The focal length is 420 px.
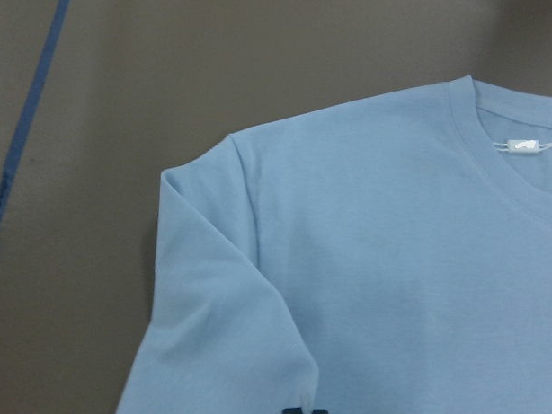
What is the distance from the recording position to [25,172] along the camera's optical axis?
0.889 feet

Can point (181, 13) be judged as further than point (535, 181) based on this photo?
Yes

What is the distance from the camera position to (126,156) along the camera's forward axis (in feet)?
0.894

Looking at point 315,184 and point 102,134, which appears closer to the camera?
point 315,184

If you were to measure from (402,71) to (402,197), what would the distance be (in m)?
0.096

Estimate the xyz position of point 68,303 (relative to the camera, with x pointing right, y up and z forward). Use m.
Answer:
(-0.117, -0.055, 0.236)

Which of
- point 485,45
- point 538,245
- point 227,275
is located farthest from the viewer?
point 485,45

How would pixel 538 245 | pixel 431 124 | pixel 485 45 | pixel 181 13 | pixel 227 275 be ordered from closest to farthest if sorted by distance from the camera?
pixel 227 275 < pixel 538 245 < pixel 431 124 < pixel 485 45 < pixel 181 13

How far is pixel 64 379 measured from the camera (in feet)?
0.723

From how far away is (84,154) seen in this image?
274 millimetres

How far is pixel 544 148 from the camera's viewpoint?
10.27 inches

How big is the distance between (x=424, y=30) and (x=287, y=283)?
8.24 inches

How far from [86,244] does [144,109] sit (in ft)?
0.326

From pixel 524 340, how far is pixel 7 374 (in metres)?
0.274

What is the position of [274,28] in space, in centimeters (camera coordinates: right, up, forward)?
(-0.1, 13.2, 31.0)

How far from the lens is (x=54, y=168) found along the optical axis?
10.68 inches

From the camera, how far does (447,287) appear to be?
23.0cm

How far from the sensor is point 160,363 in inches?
8.32

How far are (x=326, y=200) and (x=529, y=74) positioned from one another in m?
0.169

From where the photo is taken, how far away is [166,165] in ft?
0.881

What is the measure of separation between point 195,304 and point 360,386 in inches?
3.69

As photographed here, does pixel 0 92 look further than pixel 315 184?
Yes

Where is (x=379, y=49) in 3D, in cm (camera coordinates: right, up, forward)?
(7.4, 11.2, 29.8)
